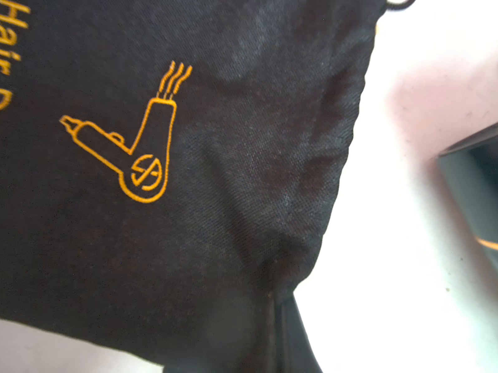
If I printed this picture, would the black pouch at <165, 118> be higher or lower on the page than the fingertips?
Higher.
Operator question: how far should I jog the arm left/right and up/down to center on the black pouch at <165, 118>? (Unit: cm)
5.9 cm to the left / 6.7 cm up.
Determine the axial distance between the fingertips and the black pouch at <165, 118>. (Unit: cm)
5.1 cm.
